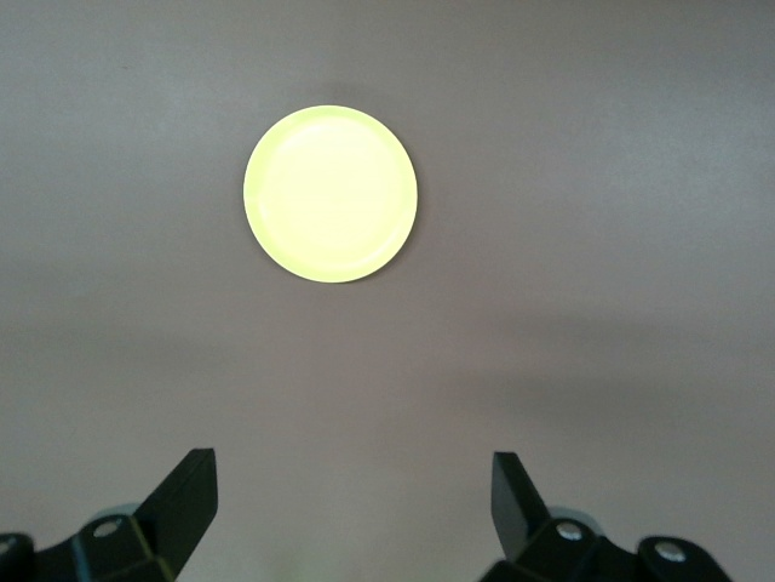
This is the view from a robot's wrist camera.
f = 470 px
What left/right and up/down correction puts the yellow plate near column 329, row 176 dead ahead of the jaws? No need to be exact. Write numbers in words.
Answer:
left: five centimetres and up: fourteen centimetres
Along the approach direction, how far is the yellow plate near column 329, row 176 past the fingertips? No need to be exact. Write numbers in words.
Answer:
thirty-six centimetres
